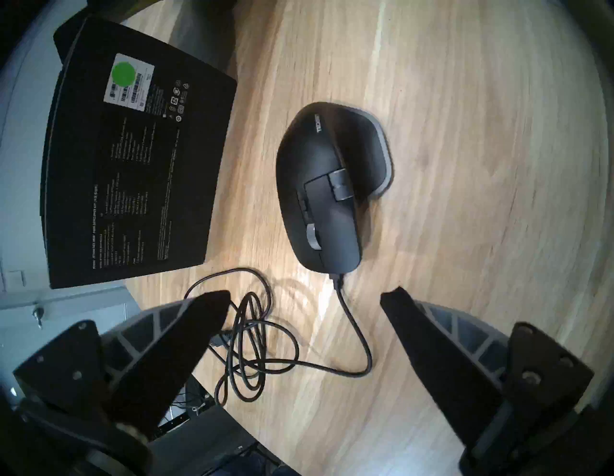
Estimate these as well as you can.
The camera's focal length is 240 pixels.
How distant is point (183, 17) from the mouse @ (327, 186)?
I get 40.6 cm.
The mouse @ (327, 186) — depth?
13.4 cm, roughly.
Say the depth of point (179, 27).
Maybe 30.2 cm.
